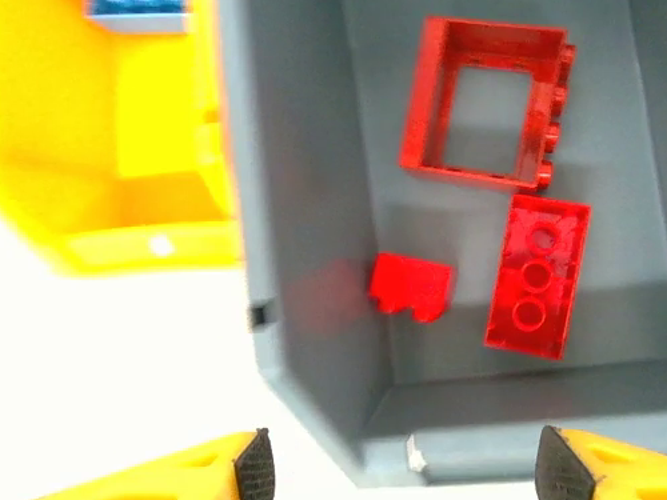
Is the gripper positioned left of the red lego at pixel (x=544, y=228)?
yes

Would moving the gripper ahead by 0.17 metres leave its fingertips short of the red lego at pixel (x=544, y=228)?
no

